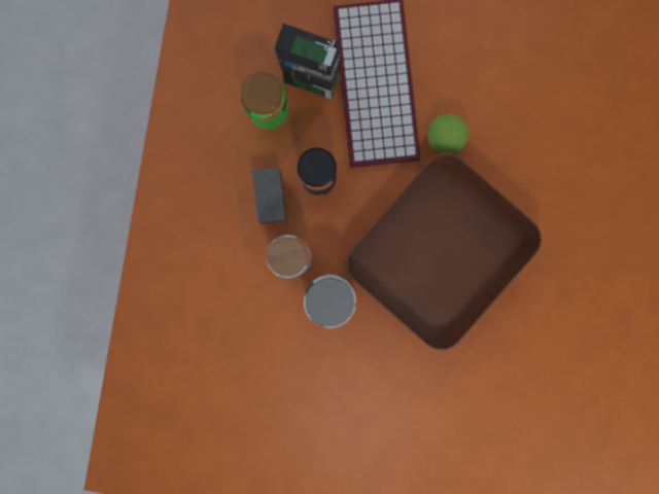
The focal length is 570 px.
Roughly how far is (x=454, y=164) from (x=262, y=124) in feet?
1.15

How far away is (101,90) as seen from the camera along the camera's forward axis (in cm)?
187.7

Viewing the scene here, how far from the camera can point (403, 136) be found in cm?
104.5

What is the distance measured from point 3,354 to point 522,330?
64.58 inches

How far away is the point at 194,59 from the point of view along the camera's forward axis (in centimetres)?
106.7

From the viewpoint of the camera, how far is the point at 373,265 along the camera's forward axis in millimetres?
1050

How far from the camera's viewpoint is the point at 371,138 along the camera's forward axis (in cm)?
104.3

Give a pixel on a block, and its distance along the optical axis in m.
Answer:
(269, 196), 1.013 m

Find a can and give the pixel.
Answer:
(317, 171)

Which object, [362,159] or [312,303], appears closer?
[312,303]

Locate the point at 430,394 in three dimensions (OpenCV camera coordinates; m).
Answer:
(0.186, 0.270, 1.045)

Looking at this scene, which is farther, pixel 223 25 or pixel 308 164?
pixel 223 25

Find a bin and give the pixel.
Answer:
(444,251)

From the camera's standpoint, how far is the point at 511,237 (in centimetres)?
104.8

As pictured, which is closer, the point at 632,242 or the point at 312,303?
the point at 312,303

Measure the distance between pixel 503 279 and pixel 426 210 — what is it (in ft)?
0.60

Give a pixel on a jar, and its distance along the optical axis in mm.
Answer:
(265, 100), 949 mm

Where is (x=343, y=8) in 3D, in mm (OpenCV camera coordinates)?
(26, -438, 1049)

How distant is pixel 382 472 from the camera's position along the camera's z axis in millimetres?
1042

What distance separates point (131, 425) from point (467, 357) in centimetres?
63.1

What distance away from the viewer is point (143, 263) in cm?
105.7
